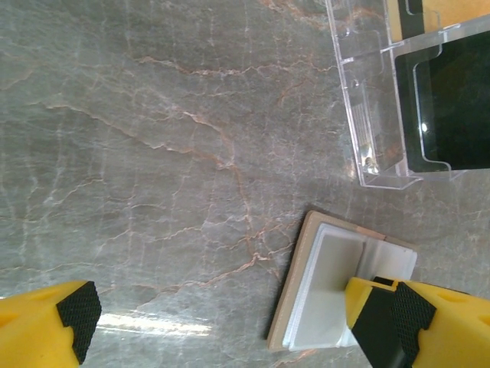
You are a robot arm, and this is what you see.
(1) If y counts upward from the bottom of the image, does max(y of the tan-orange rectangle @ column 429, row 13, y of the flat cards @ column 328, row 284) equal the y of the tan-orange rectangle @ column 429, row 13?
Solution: yes
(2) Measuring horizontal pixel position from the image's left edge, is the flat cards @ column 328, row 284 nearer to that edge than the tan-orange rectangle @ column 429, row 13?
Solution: yes
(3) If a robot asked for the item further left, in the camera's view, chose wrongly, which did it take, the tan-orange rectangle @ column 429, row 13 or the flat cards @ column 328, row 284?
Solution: the tan-orange rectangle
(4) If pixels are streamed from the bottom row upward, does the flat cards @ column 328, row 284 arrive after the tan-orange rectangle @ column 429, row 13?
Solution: no
